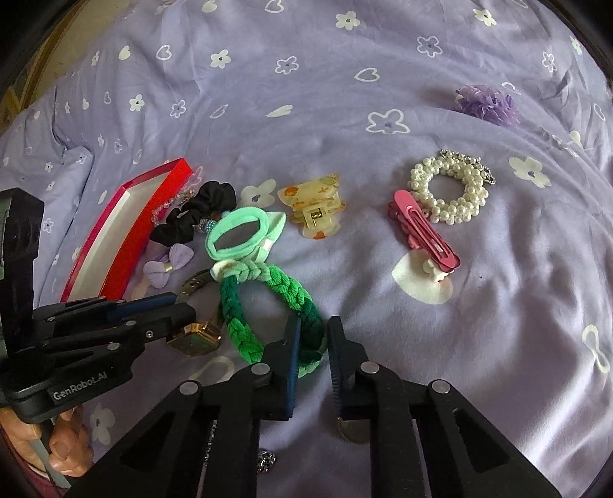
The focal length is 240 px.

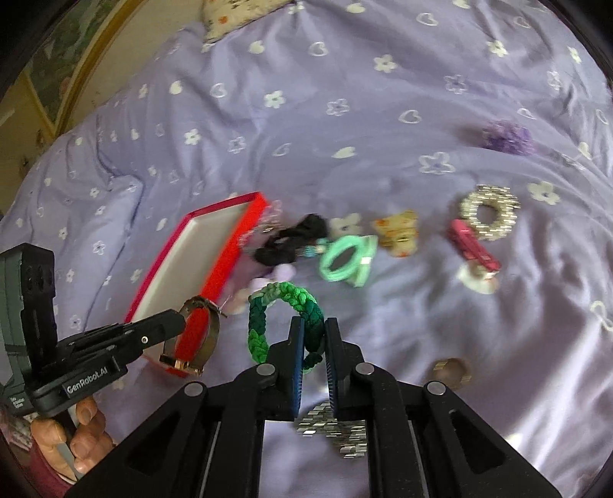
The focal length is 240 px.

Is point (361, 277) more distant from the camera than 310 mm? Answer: nope
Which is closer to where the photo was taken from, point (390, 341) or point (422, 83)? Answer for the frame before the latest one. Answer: Closer: point (390, 341)
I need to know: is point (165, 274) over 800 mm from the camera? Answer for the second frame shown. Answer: nope
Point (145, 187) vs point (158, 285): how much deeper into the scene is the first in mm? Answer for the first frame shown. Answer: Point (145, 187) is 142 mm farther back.
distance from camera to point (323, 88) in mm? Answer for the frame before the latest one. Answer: I'd estimate 261 mm.
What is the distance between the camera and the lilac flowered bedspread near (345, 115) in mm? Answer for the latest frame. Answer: The depth is 384 mm.
